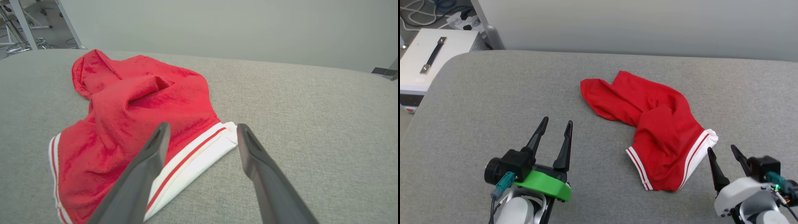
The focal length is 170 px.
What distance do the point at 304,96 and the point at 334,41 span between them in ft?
1.085

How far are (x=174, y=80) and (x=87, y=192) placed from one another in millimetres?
195

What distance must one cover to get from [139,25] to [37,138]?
1.703ft

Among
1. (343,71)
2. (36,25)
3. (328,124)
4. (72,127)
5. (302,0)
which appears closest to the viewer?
(72,127)

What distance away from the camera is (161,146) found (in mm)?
88

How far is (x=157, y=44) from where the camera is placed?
0.641 metres

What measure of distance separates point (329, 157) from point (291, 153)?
0.149 ft

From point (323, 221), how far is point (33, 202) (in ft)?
0.978

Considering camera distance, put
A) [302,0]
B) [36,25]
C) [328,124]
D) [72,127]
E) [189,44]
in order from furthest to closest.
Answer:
[36,25], [189,44], [302,0], [328,124], [72,127]

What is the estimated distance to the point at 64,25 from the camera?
1.822 m

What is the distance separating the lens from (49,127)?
0.239 metres

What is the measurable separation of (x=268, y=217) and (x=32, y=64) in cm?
57.7

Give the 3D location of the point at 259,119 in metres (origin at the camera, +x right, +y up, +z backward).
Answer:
(0.087, -0.010, -0.241)

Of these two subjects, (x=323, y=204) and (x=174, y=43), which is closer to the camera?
(x=323, y=204)

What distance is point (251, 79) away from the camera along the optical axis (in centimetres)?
31.7

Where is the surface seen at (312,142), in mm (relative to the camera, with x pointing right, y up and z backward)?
(145, -39, -213)

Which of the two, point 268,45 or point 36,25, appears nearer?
point 268,45

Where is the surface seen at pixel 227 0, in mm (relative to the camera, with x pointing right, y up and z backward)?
(82, 318, -472)

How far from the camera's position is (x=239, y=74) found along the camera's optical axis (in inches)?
13.12

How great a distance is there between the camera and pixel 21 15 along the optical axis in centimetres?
87.1

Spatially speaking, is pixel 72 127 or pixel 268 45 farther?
pixel 268 45

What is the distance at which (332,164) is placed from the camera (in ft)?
0.631

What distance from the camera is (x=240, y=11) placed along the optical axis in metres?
0.482
